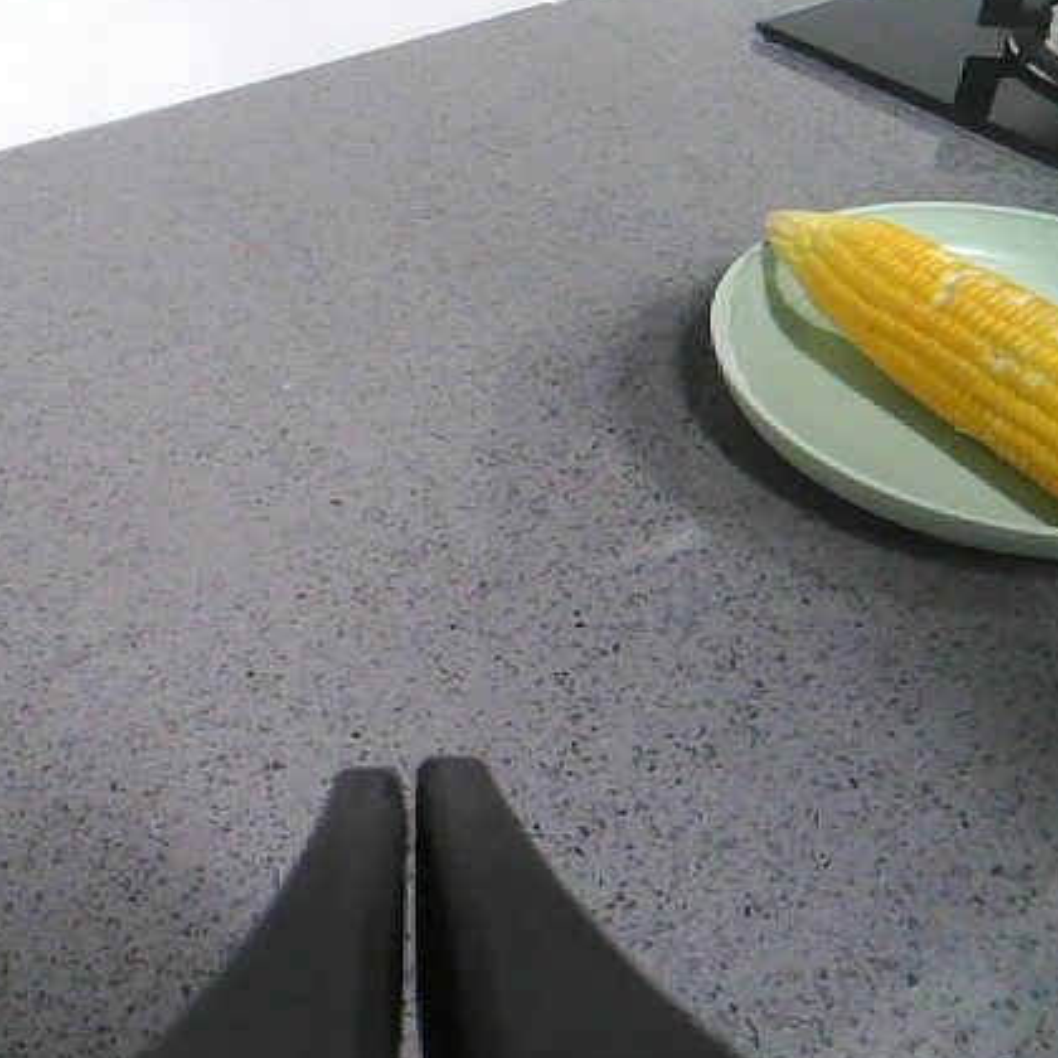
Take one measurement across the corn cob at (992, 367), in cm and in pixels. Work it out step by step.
Real size ≈ 4.7 cm
Edge pixels: (957, 426), (1036, 295)
Size in pixels = √((1036 - 957)² + (426 - 295)²) = 153 px
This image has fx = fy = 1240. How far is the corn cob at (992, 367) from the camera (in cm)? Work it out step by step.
Distance from the camera = focal length · real size / size in pixels = 1240 · 4.7 / 153 = 38.1 cm
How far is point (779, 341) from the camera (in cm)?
46.3
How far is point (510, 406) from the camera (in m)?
0.455
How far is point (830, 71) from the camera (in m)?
0.671
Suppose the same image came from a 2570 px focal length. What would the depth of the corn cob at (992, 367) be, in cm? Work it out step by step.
Distance from the camera = focal length · real size / size in pixels = 2570 · 4.7 / 153 = 78.9 cm
